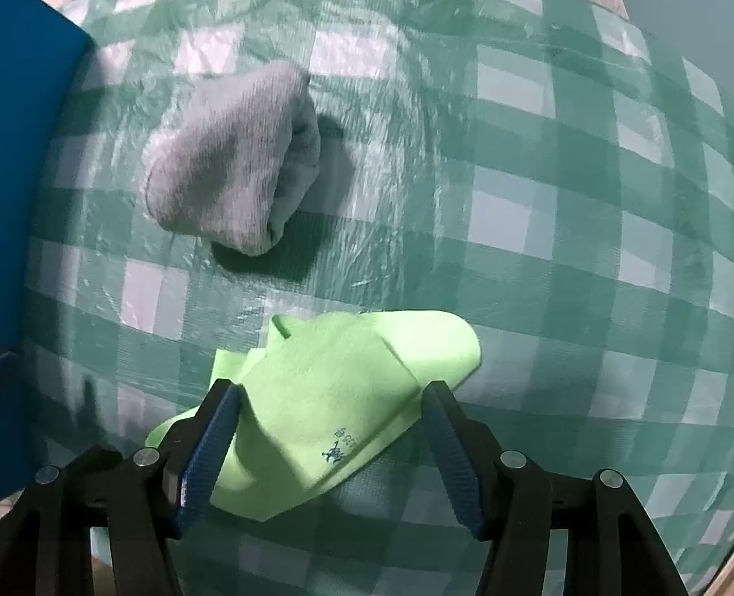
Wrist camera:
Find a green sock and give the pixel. (338, 405)
